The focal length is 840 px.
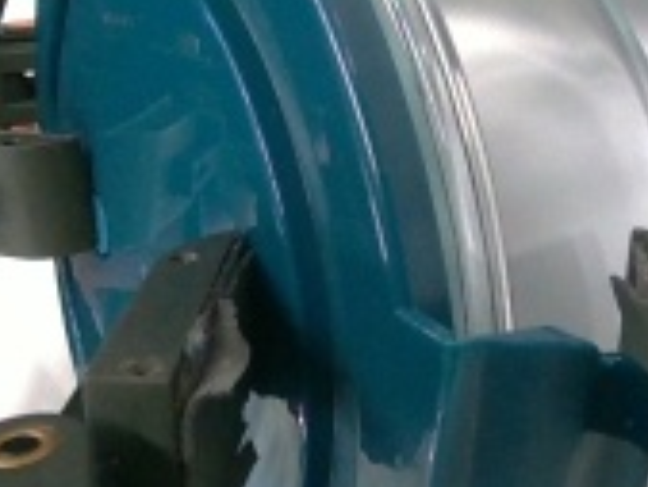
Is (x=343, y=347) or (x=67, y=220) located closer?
(x=343, y=347)

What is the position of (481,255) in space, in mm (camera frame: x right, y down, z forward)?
(16, 1, 85)

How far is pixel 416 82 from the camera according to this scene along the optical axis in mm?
85

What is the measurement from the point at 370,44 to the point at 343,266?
0.075ft

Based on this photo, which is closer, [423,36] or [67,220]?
[423,36]

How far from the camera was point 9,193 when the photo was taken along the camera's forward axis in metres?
0.162

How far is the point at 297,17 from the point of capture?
86mm

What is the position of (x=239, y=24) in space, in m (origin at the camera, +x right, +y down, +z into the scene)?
(-0.010, -0.025, 0.098)

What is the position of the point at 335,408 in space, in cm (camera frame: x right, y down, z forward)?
(0.1, 1.8, 9.2)

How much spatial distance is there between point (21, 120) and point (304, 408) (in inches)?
6.52

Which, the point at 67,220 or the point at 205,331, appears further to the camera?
the point at 67,220

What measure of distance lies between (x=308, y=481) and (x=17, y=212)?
0.306 feet

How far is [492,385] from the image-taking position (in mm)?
72

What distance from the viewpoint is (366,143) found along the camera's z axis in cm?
8.1

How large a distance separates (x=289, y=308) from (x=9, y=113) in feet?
0.533

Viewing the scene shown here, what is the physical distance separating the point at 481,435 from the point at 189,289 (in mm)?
34

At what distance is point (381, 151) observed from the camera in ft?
0.266

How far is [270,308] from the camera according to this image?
98mm

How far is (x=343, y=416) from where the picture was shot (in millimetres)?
91

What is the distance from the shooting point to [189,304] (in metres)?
0.085

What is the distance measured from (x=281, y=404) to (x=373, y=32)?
45 millimetres
